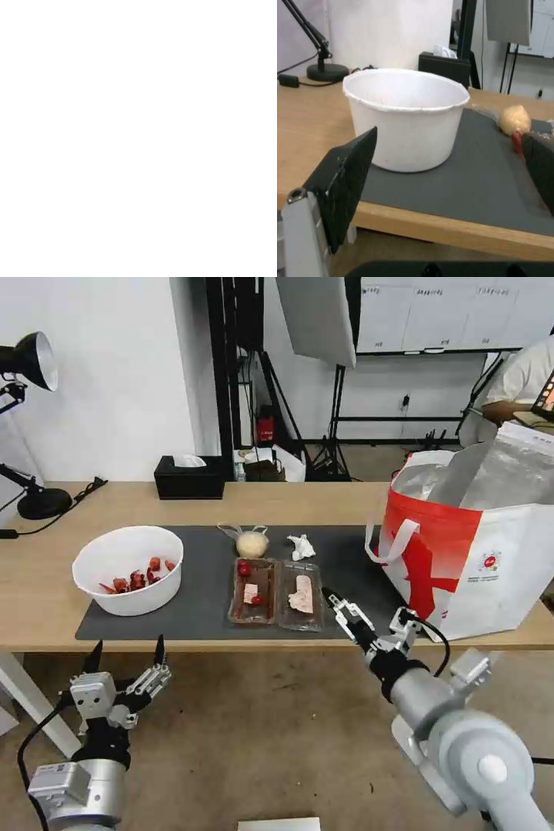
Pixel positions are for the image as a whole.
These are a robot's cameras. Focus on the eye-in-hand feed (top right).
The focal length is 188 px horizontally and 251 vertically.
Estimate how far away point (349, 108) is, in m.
0.497
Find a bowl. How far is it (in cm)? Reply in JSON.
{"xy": [406, 116], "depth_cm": 25.9}
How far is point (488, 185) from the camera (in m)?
0.313
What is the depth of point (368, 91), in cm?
39.2
